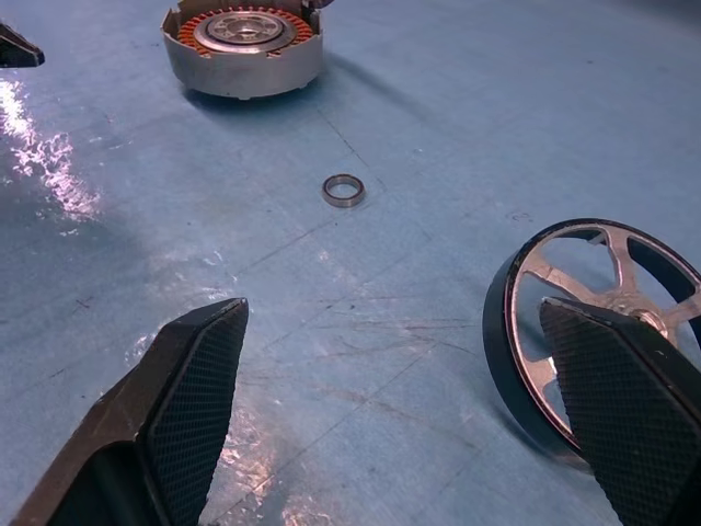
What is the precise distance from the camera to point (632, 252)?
0.164 meters

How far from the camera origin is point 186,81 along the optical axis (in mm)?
262

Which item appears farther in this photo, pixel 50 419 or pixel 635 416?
pixel 50 419

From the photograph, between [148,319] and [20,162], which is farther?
[20,162]

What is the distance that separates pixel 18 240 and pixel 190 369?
16.7 centimetres

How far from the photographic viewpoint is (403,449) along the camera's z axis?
0.141 meters

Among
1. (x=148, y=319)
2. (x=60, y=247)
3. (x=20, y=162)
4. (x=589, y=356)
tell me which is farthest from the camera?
(x=20, y=162)

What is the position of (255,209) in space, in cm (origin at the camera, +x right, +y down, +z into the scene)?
(-4.3, -2.5, 20.7)

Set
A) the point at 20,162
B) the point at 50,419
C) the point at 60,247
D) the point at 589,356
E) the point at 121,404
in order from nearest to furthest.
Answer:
1. the point at 121,404
2. the point at 589,356
3. the point at 50,419
4. the point at 60,247
5. the point at 20,162

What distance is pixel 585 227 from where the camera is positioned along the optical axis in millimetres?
160

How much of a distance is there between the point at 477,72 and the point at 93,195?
25.4 cm

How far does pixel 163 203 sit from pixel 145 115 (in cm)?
8.1

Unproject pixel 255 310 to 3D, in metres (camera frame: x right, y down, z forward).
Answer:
(-0.035, 0.019, 0.171)

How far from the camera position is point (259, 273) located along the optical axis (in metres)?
0.183

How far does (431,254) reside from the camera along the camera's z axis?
0.640 ft

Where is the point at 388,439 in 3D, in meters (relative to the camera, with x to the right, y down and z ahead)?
(0.014, 0.059, 0.143)

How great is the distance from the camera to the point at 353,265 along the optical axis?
0.618 ft

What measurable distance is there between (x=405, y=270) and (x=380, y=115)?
0.119m

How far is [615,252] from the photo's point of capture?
15.5 cm

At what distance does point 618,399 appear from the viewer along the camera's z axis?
7.4cm

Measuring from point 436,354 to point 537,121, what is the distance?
0.601 feet

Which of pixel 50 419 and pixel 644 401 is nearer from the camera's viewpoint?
pixel 644 401

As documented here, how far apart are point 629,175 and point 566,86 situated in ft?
0.301
